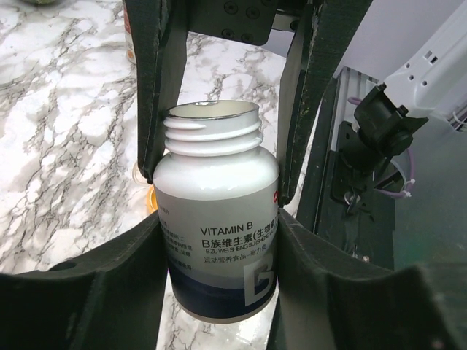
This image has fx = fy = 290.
Q1. What is the Euclidean distance from the gripper fingertips to the white pill bottle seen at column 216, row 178?
A1. I'd put it at 2.3 inches.

